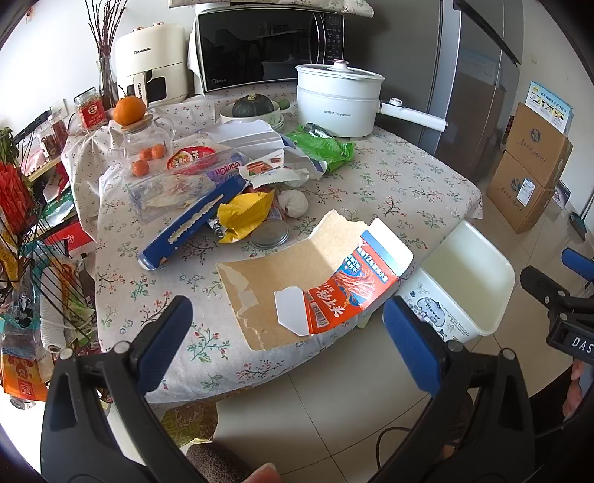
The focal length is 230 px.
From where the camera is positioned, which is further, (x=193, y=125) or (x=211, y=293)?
(x=193, y=125)

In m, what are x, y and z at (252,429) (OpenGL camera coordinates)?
(-0.078, -0.430, -0.362)

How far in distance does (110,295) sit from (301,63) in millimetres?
761

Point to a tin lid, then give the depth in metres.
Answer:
[269, 233], 0.291 metres

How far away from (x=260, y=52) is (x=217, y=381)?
2.421ft

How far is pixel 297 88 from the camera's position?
513 mm

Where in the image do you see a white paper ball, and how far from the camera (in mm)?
(293, 202), 329 mm

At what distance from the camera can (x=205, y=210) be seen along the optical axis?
0.868ft

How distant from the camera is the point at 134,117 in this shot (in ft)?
1.22

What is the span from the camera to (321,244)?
302mm

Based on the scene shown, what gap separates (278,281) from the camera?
270mm

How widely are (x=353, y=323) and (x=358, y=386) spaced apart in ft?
0.96

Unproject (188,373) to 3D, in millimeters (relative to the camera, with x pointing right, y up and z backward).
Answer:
(-103, -144, -188)

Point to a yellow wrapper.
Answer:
(244,215)

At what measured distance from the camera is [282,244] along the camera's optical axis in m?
0.31

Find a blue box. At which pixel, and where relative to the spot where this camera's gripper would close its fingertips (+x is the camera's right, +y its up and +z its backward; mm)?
[193,222], offset (-109, 48, -120)

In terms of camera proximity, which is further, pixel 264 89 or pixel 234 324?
pixel 264 89

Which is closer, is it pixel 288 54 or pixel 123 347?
pixel 123 347

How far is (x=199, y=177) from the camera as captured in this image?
0.35 metres

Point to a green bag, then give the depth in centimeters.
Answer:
(323, 147), 48.3 centimeters

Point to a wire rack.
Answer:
[33, 260]

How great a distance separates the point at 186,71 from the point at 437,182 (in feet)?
2.57

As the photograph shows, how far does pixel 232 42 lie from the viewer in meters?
0.44
